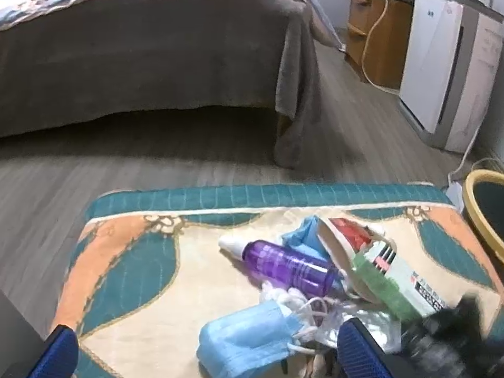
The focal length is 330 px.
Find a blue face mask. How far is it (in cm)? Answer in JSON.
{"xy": [239, 345], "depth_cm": 23.4}
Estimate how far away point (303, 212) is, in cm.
38.0
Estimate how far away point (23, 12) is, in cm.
71.6
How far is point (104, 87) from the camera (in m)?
0.844
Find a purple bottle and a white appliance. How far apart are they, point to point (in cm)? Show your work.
Purple bottle: pixel (277, 264), depth ~ 29.7 cm
White appliance: pixel (441, 71), depth ~ 81.4 cm
Gap in the image plane ~ 96.1 cm
Depth gap = 81.4 - 29.7 = 51.7 cm
Distance = sqrt(gap in the image plane**2 + depth gap**2) = sqrt(96.1**2 + 51.7**2) = 109.1 cm
